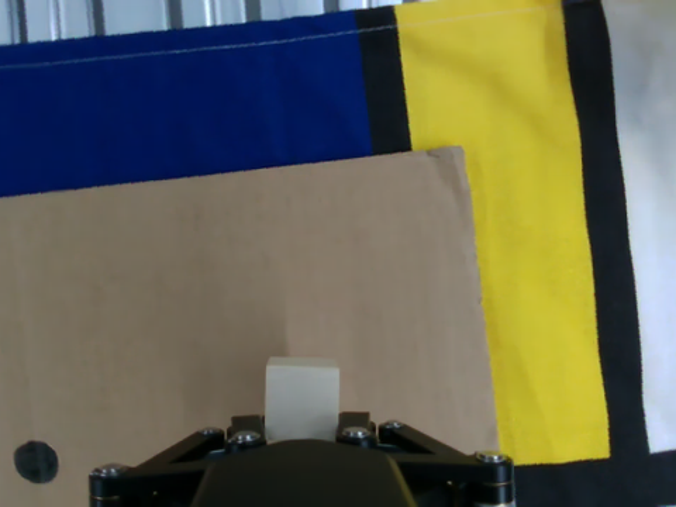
the depth at the block near 302,395?
=> As far as I can tell, the block near 302,395 is 7 in from the camera.
Work out how far the surface at 402,402 is from the surface at 559,395.
=> Going straight from the surface at 402,402 to the surface at 559,395 covers 3 in.
Estimate how far the block near 302,395 lies from the brown cardboard sheet near 131,283 in the physical scene.
=> Straight-line distance, the brown cardboard sheet near 131,283 to the block near 302,395: 7 in.
Straight-line distance, the surface at 135,390 to the surface at 302,83?
=> In the real scene, the surface at 135,390 and the surface at 302,83 are separated by 7 in, point to point.
dist the surface at 502,78 to the surface at 182,331?
=> Taking depth into account, the surface at 502,78 and the surface at 182,331 are 8 in apart.
